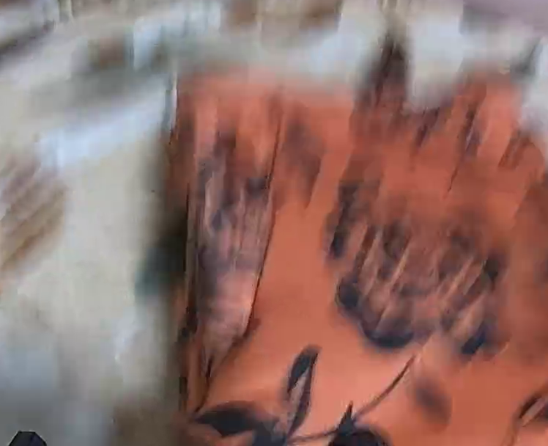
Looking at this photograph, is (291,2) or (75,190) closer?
(75,190)

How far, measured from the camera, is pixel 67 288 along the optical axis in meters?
0.186

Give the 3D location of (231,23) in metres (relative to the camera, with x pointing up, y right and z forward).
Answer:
(0.204, -0.034, 0.424)

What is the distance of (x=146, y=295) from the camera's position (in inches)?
7.48

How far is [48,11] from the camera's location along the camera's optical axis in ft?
1.344

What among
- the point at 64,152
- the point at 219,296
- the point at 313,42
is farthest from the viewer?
the point at 313,42

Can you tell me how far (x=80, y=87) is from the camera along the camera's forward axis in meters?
0.320

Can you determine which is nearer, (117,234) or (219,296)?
(219,296)

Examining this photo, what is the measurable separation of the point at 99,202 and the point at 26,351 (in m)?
0.094

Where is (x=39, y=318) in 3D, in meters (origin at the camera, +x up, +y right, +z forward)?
(-0.039, -0.102, 0.173)

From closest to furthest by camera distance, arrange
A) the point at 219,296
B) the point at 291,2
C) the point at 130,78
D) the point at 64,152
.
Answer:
the point at 219,296
the point at 64,152
the point at 130,78
the point at 291,2

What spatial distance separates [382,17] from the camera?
0.485 m

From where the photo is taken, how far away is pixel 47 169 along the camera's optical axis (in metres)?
0.249

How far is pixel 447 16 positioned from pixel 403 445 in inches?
22.95

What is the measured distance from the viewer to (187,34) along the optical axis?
1.294 ft

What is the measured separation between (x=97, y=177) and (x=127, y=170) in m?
0.018

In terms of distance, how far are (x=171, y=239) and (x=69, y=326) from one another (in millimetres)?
66

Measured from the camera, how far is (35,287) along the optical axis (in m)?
0.185

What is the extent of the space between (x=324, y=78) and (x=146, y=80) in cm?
14.0

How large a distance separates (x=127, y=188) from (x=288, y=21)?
29.6cm

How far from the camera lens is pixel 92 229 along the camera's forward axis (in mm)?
215

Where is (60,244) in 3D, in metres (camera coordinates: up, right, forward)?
(-0.008, -0.105, 0.206)

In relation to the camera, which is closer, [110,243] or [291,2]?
[110,243]
